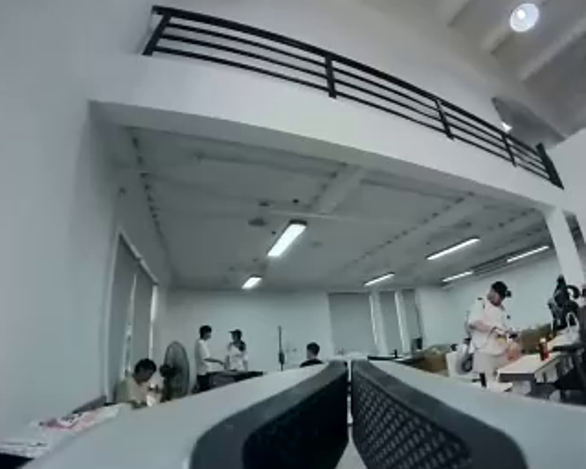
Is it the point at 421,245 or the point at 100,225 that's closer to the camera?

the point at 100,225

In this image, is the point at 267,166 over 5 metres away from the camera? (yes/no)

no

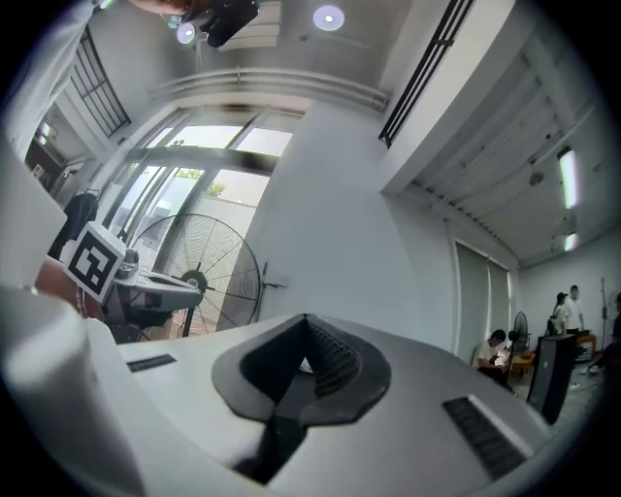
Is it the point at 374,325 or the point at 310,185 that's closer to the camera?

the point at 374,325

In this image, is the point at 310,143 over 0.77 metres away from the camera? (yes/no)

yes

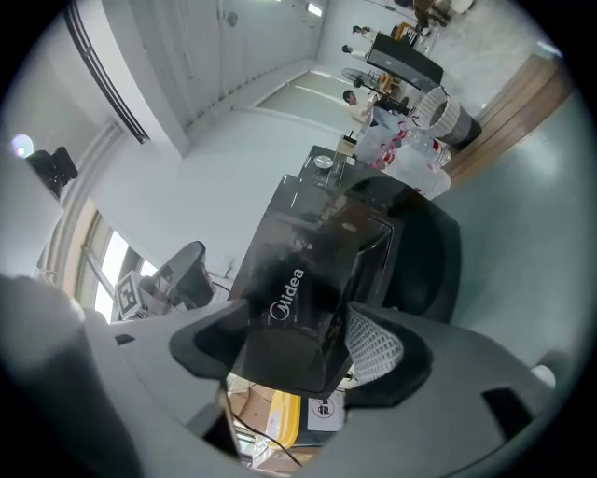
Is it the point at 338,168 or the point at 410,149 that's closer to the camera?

the point at 338,168

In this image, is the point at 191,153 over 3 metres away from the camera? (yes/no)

no

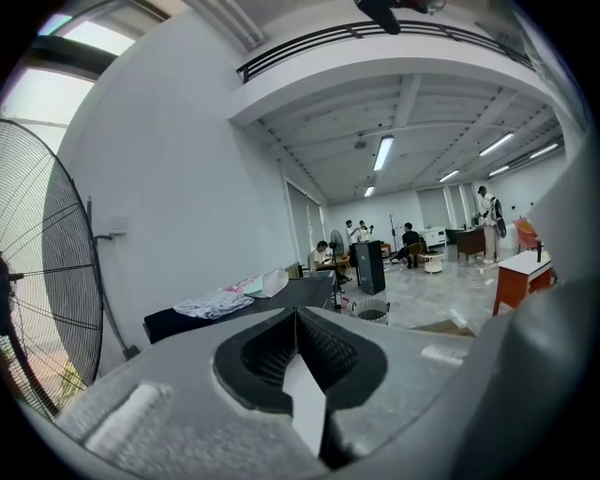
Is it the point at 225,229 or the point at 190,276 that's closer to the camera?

the point at 190,276

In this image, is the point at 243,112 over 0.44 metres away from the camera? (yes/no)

yes

